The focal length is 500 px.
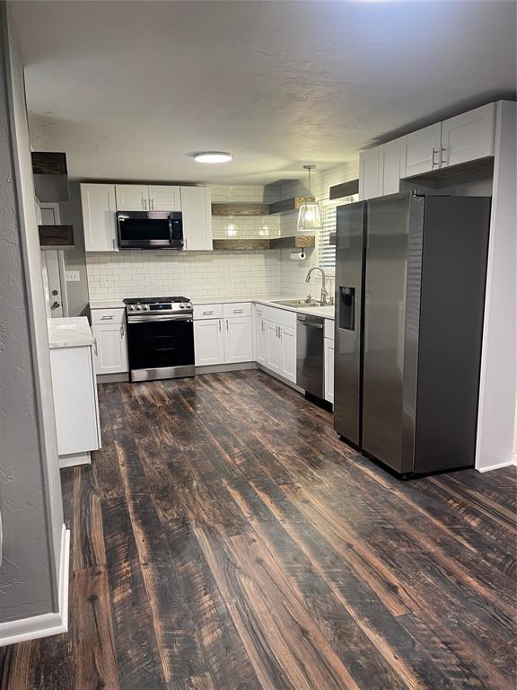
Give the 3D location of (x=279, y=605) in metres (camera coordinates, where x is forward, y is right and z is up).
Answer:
(2.11, 0.09, -1.10)

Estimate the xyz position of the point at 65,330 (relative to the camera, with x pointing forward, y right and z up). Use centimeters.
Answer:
(393, -151, 12)

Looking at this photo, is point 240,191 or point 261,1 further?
point 240,191

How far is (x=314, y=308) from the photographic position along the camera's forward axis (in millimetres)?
5148

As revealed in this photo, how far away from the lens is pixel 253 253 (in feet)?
22.7

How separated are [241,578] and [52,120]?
9.86 ft

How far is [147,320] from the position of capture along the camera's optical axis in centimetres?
577

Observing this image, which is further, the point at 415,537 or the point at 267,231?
the point at 267,231

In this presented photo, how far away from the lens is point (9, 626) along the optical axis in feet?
6.44

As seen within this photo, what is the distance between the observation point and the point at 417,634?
6.39 ft

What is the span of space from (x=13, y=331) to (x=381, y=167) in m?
3.15

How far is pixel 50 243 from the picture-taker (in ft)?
10.0

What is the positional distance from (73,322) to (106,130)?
1710mm

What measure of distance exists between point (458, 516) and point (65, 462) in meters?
2.61

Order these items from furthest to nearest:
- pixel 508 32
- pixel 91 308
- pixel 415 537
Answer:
pixel 91 308 > pixel 415 537 > pixel 508 32

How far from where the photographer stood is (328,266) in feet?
18.6

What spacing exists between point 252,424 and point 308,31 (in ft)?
9.98

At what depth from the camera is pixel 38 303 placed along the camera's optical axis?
6.79 ft

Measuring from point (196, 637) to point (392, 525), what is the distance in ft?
4.11

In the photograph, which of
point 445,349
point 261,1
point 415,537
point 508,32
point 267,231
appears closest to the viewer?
point 261,1

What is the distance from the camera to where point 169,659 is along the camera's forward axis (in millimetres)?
1844

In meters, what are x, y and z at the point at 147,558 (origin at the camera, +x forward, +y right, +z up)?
(2.47, -0.54, -1.05)

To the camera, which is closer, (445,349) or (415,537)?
(415,537)
